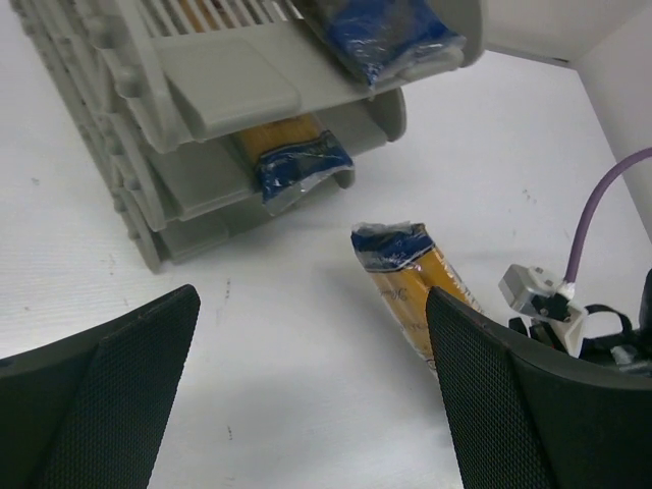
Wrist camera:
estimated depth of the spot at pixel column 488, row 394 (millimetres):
90
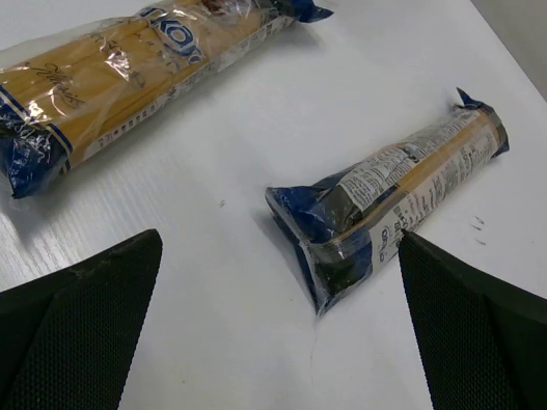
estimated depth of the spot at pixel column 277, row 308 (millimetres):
239
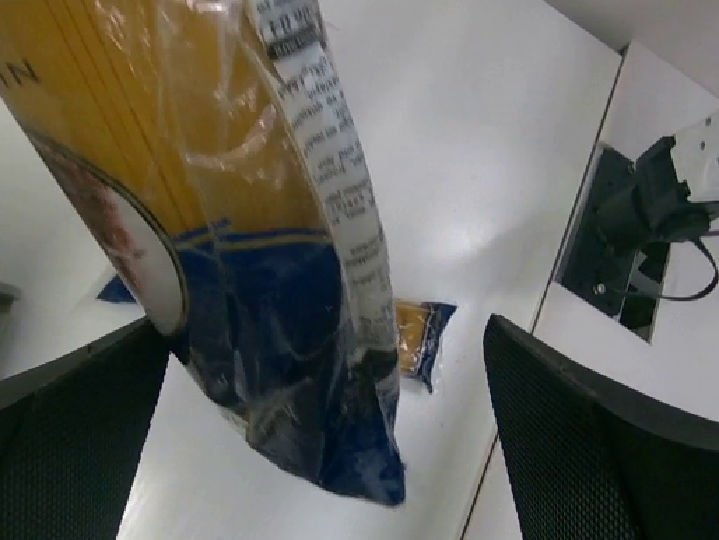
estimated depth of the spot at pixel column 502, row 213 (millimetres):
579
